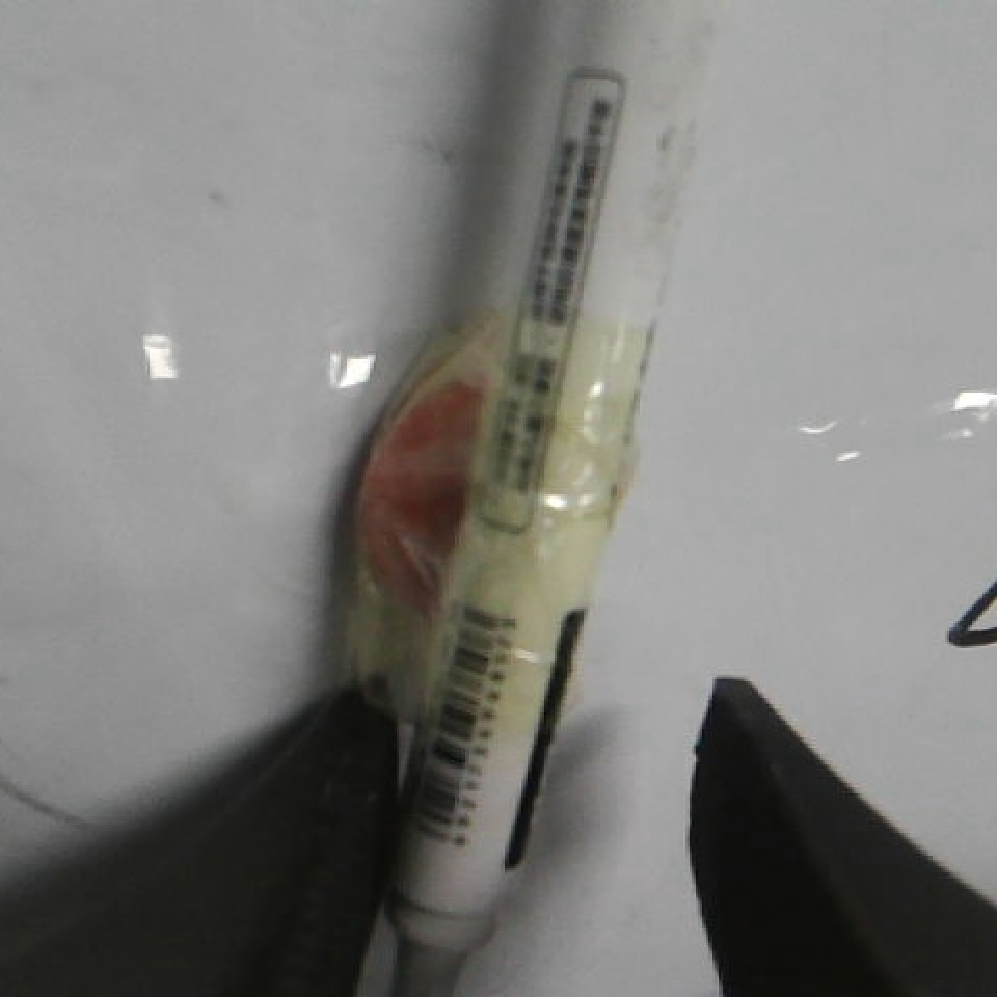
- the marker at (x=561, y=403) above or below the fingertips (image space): above
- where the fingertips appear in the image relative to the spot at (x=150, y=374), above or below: below
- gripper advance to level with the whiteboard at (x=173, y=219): 0.011 m
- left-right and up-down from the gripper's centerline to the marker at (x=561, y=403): 0.001 m right, then 0.042 m up
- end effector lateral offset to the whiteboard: 0.038 m left
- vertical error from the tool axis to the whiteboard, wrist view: 0.058 m up
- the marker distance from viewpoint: 0.098 m
